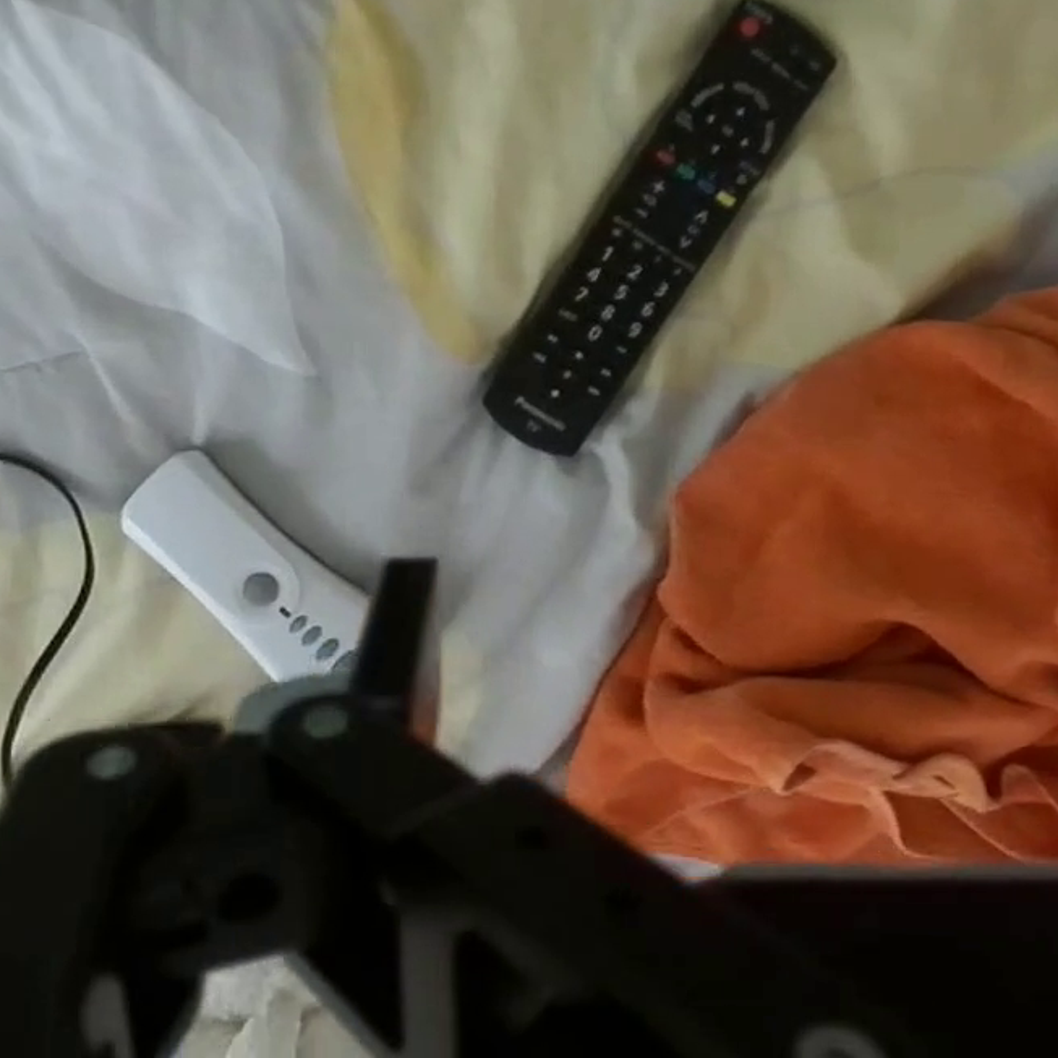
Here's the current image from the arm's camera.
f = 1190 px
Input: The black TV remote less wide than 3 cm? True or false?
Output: False.
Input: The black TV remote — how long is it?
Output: Approx. 21.1 cm.
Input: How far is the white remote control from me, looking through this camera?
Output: Approx. 52.4 cm.
